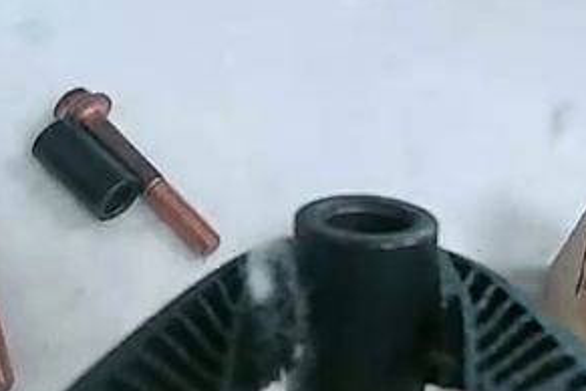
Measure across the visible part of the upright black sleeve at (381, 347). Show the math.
Real size: about 2.0 cm
Opposite edges: (296, 343), (448, 351)
Size in the image = sqrt((448 - 296)^2 + (351 - 343)^2) = 152 px
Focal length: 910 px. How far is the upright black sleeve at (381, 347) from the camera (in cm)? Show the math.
Depth = focal length * real size / size in the image = 910 * 2.0 / 152 = 12.0 cm
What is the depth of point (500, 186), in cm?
35.9
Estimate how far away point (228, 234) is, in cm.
30.7
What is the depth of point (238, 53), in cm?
37.2
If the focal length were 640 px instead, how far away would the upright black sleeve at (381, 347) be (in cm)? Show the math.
Depth = focal length * real size / size in the image = 640 * 2.0 / 152 = 8.4 cm
